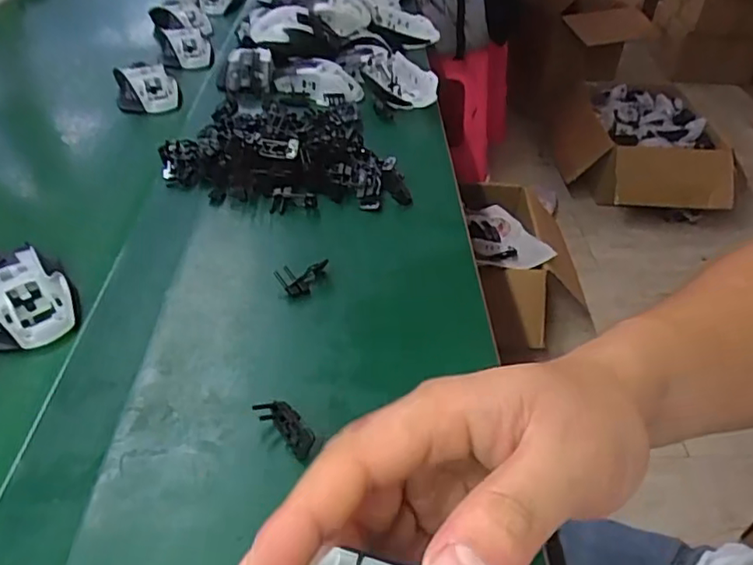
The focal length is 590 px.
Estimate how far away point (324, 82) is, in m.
0.715
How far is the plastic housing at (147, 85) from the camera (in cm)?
70.0
